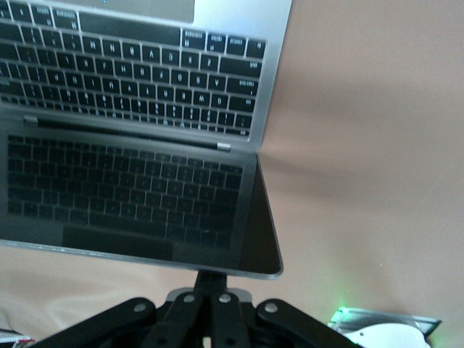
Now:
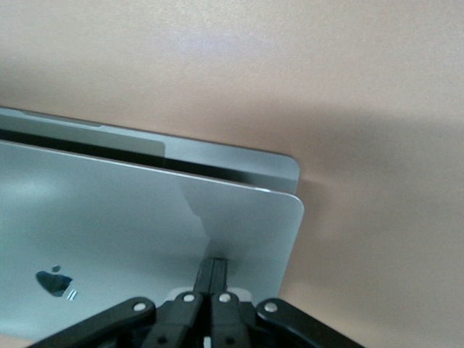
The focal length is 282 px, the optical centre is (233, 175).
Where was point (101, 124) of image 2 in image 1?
out of view
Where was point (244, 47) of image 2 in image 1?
out of view
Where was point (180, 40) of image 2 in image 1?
out of view
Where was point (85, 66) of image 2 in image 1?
out of view
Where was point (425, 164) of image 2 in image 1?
out of view
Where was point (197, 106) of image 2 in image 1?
out of view
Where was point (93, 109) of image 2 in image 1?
out of view
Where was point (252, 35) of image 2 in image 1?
out of view
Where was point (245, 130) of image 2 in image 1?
out of view
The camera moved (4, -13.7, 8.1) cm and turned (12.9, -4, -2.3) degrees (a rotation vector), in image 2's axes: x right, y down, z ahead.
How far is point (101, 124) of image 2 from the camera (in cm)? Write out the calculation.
Match in image 1: out of view, so can't triangulate
Depth ≈ 17.7 cm
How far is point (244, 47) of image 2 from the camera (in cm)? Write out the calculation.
Match in image 1: out of view, so can't triangulate
Depth ≈ 15.6 cm
